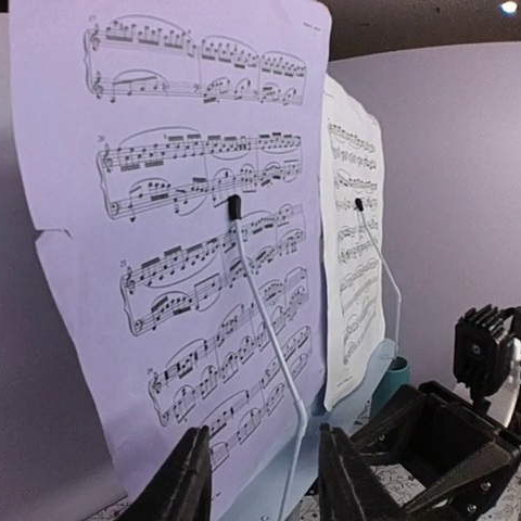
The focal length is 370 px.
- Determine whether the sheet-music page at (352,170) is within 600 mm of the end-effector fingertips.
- Yes
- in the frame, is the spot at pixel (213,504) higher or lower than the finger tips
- Lower
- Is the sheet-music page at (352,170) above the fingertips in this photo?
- Yes
